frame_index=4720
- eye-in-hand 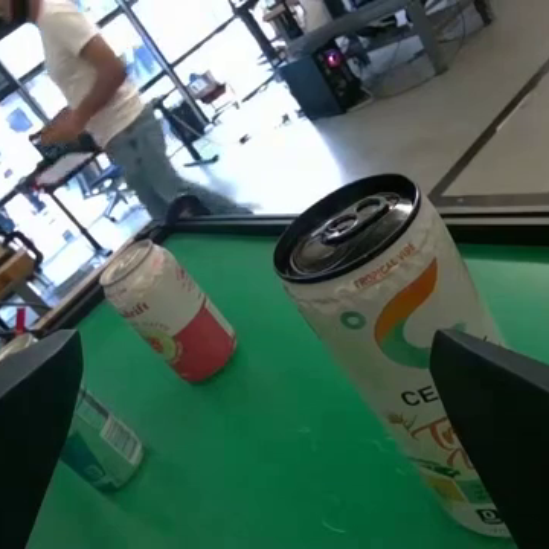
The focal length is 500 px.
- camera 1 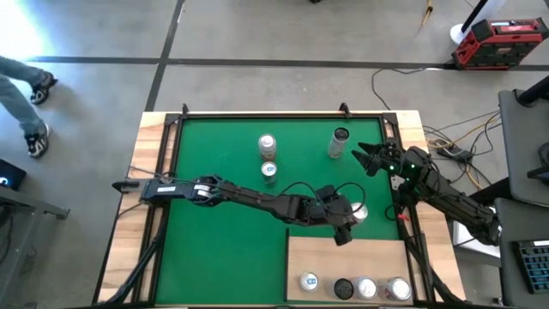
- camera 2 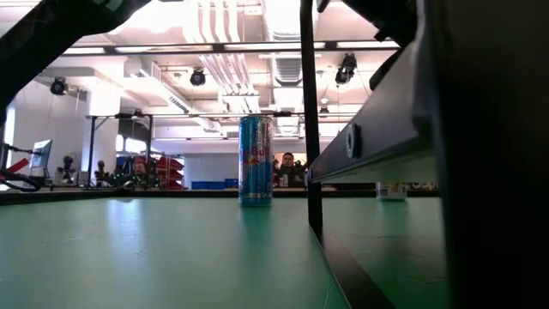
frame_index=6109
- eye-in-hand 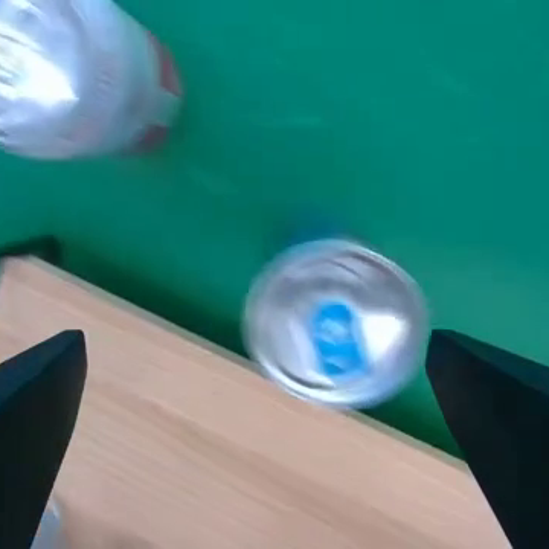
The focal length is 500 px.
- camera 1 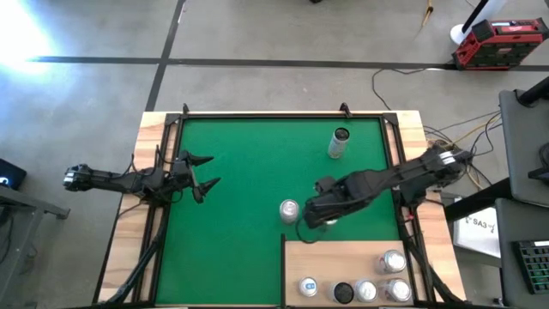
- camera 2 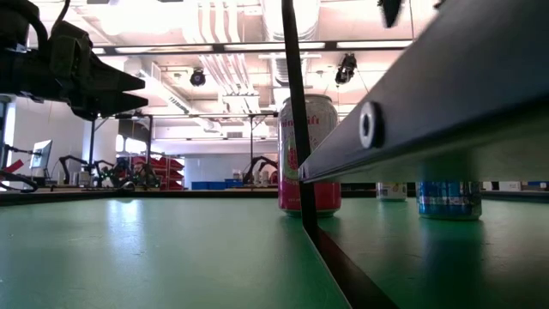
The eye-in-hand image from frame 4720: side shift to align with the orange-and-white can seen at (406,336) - 4.8 cm to the right
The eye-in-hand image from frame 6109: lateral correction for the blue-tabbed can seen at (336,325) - 2.4 cm to the right
